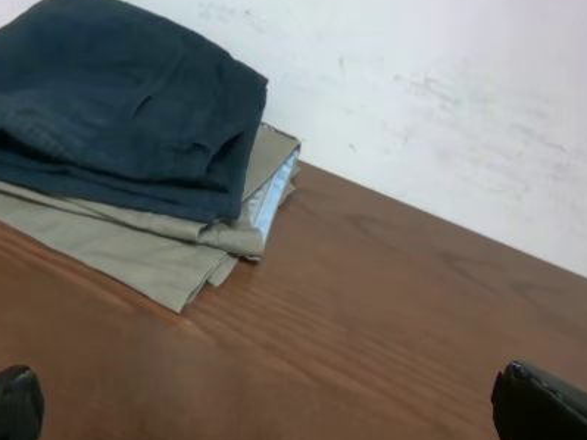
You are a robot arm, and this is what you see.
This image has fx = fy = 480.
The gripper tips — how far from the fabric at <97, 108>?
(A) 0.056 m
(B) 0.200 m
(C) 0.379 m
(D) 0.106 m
(C) 0.379 m
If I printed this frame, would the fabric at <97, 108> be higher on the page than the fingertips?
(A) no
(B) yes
(B) yes
